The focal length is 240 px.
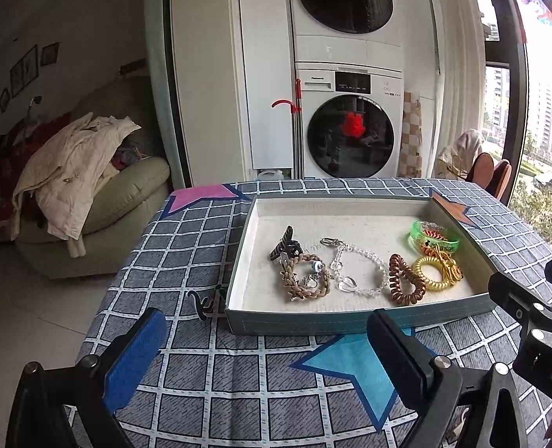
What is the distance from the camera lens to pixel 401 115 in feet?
3.750

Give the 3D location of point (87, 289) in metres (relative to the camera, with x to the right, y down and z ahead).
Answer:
(-0.959, 0.318, 0.930)

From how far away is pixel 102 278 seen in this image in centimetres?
99.8

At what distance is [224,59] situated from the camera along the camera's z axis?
0.801 metres

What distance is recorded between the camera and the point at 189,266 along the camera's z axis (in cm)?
27.8

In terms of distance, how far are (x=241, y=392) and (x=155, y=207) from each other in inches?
35.88

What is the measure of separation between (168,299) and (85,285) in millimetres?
1160

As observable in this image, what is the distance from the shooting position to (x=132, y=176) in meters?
0.815

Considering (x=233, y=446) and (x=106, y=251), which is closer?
(x=233, y=446)

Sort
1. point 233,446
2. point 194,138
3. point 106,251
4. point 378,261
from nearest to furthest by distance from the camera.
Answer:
point 233,446, point 378,261, point 106,251, point 194,138

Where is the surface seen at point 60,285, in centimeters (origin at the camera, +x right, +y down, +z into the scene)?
(-122.7, 32.4, 94.0)

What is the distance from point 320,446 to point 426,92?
69.05 inches

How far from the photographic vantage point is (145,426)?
4.52 inches

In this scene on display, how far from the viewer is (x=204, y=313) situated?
8.39 inches

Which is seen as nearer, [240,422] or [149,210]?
[240,422]

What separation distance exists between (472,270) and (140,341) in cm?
33.6

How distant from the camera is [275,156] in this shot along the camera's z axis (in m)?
1.343
